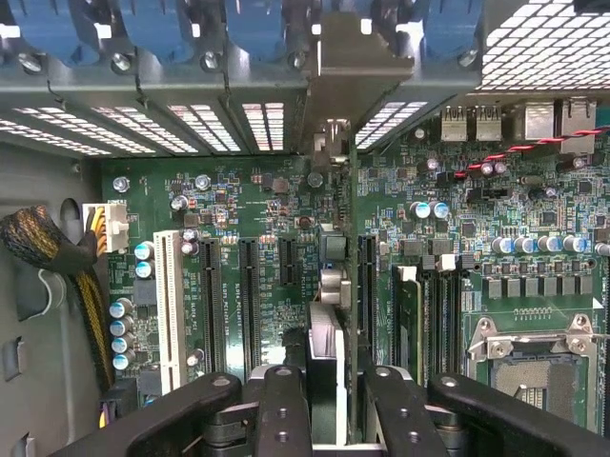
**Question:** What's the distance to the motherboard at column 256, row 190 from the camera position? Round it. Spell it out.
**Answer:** twenty centimetres

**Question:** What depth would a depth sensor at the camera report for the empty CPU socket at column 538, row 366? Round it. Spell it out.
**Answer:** twenty-one centimetres

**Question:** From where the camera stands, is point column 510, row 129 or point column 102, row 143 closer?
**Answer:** point column 102, row 143

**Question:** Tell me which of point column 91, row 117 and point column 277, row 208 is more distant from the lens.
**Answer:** point column 277, row 208

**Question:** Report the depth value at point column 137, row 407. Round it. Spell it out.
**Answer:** twenty centimetres

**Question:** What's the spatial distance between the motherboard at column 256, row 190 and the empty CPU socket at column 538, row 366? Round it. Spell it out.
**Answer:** nineteen centimetres

